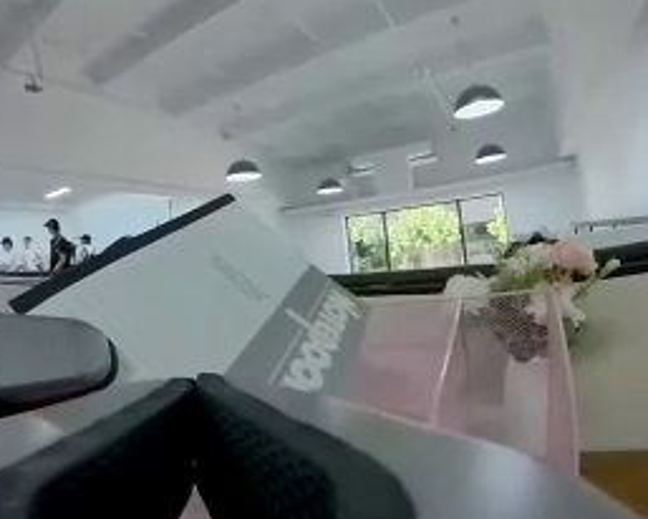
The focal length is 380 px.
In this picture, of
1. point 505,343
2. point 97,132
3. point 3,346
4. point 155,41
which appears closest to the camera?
point 3,346

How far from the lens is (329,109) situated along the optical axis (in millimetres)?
5446

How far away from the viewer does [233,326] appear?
0.652 feet

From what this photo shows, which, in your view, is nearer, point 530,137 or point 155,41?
point 155,41

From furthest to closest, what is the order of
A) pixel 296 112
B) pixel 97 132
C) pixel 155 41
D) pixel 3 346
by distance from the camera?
1. pixel 296 112
2. pixel 97 132
3. pixel 155 41
4. pixel 3 346

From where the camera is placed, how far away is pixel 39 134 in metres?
3.71

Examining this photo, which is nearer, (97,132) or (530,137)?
(97,132)

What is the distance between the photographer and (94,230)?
4.82 meters

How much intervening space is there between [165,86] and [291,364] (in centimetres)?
539.4

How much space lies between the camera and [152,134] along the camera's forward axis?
493.3cm

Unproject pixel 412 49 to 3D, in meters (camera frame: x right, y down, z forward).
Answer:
(1.234, -2.559, 4.469)

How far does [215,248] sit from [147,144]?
5502 mm

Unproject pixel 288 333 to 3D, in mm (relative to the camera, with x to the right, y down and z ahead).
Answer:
(-19, 44, 227)

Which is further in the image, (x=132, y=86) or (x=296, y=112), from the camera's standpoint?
(x=296, y=112)

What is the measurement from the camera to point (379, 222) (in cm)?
659.0

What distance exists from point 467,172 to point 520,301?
20.858 ft

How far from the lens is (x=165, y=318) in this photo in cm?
17.0

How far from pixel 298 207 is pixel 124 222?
9.829 ft

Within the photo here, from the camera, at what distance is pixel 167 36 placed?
3.45m

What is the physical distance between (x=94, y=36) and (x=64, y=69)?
75.8 centimetres

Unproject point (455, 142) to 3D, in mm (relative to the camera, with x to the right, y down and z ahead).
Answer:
(2199, -1823, 6190)

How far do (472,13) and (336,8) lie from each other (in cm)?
159.5

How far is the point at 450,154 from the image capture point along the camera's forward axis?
6.27 meters
